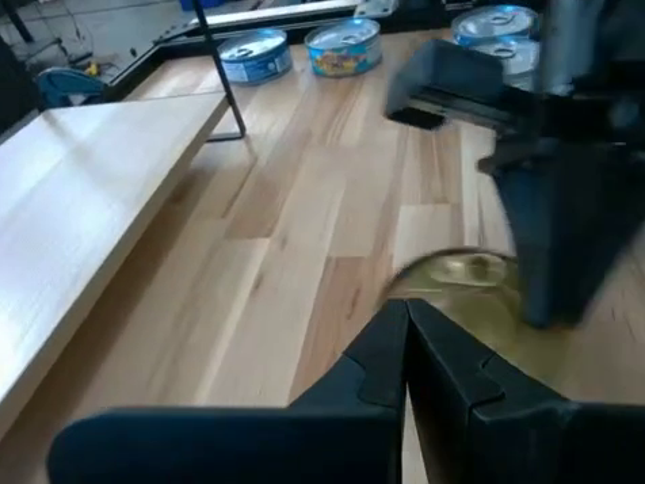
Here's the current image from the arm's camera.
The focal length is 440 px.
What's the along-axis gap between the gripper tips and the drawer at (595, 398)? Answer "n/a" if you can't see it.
n/a
Where in the image do you see a tin, and how far from the camera (in metres)? Answer "n/a" if you can't see it.
(465, 271), 0.259 m
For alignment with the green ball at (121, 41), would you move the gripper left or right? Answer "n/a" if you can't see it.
n/a
